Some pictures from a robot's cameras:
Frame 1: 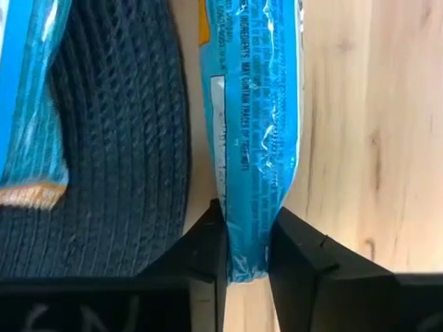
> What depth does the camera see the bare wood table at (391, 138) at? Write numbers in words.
eleven centimetres
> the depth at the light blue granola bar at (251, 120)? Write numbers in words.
eight centimetres
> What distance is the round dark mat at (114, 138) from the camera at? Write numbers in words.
ten centimetres
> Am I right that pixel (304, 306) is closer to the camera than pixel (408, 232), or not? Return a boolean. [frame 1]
true
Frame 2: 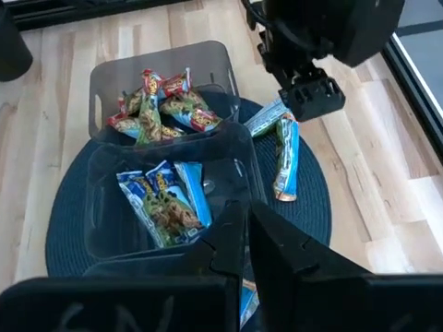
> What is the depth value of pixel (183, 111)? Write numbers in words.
forty-three centimetres
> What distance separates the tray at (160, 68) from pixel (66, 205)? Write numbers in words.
twenty-four centimetres
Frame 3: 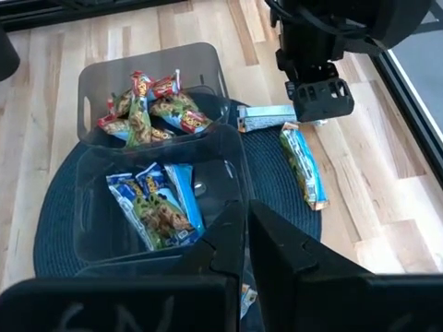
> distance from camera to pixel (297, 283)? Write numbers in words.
six centimetres
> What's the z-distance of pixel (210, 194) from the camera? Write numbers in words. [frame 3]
forty-one centimetres
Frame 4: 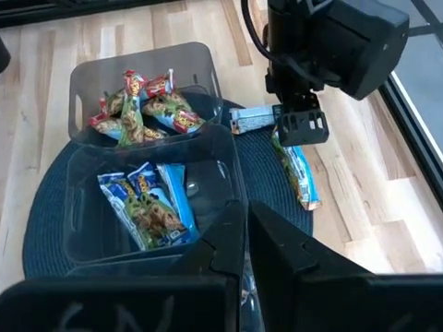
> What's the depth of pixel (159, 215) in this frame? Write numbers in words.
thirty-six centimetres
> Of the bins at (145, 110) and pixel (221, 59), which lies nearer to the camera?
the bins at (145, 110)
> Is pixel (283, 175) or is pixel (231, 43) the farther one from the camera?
pixel (231, 43)
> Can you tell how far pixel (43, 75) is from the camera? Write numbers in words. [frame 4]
fifty-two centimetres
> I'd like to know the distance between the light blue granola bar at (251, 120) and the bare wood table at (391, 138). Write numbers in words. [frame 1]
six centimetres
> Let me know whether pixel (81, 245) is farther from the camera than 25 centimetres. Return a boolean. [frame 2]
true
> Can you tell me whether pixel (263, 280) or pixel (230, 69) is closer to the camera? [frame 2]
pixel (263, 280)
